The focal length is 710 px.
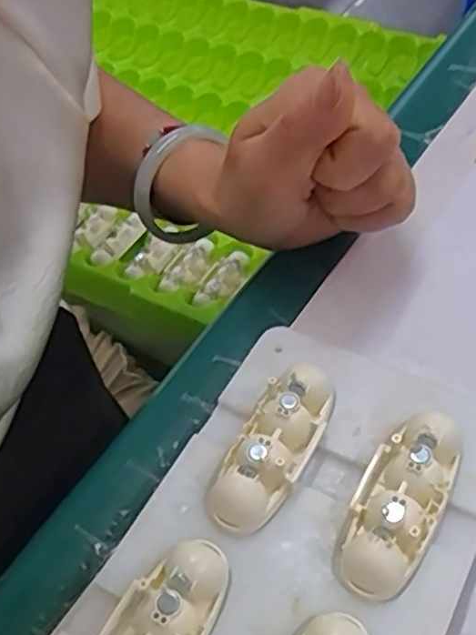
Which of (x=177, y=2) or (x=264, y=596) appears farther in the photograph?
(x=177, y=2)

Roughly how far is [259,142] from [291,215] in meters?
0.038

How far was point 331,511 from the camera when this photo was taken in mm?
223

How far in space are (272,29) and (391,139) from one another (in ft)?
1.809

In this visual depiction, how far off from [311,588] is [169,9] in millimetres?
727

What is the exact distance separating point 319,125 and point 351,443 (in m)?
0.106

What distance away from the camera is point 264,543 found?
0.221 metres

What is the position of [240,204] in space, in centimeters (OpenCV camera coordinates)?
(0.1, -4.6, 28.8)

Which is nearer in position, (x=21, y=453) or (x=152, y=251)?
(x=21, y=453)

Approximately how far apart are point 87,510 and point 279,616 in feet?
0.276

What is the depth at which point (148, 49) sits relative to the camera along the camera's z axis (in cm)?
75.2

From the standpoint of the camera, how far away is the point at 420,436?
8.73 inches

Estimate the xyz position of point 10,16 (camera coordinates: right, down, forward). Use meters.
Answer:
(-0.089, -0.118, 0.287)

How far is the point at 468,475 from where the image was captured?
0.227 m

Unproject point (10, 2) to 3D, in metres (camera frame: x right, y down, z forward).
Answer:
(-0.089, -0.124, 0.286)

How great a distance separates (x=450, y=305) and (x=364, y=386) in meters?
0.072

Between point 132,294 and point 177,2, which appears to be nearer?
point 132,294

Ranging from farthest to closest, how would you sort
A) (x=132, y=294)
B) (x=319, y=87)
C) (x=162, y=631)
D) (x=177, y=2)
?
(x=177, y=2) > (x=132, y=294) > (x=319, y=87) > (x=162, y=631)

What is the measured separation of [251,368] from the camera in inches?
10.34

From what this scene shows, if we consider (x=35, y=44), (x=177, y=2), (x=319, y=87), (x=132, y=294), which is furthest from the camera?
(x=177, y=2)

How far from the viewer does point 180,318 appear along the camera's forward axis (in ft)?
1.653

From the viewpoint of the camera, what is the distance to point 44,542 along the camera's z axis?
251 millimetres

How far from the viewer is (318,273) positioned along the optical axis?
0.317 meters
